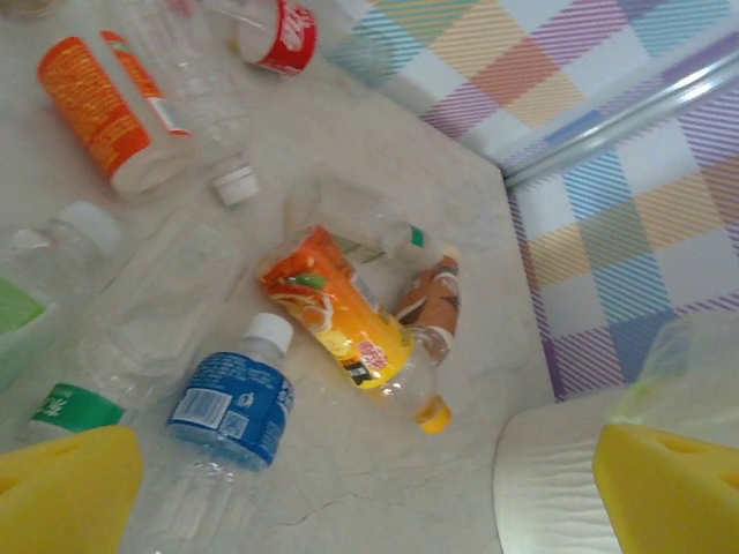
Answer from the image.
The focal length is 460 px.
Calling sorted(objects, key=lambda o: o.y) on pixel coordinates with y pointing down, which is first, the orange-label bottle @ (336, 313) or the blue-label bottle @ (225, 404)? the orange-label bottle
If this photo were printed on clear film and viewed from the front, would the orange-label bottle @ (336, 313) be on the left or right of the blue-label bottle @ (225, 404)? right
Would the blue-label bottle @ (225, 404) have to move rightward in the picture to reach its centre? yes
